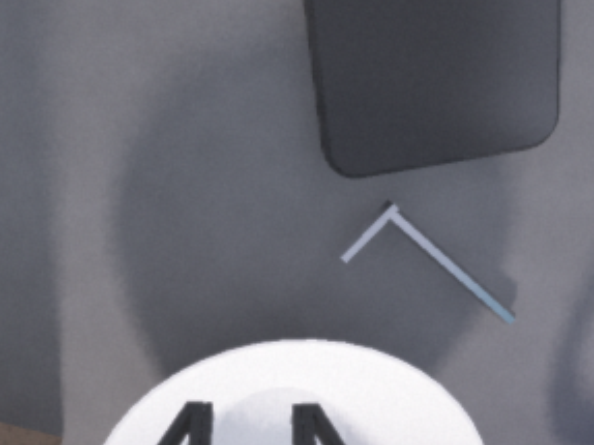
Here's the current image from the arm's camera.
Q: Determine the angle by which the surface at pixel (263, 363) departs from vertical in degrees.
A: roughly 50°
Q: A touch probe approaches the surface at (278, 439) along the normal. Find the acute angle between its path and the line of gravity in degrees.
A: roughly 0°
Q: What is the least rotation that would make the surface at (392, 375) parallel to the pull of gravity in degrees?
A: roughly 43°
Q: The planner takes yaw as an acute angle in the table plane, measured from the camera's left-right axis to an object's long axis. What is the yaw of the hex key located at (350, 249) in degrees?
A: roughly 43°
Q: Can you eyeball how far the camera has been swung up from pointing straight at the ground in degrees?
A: roughly 20°
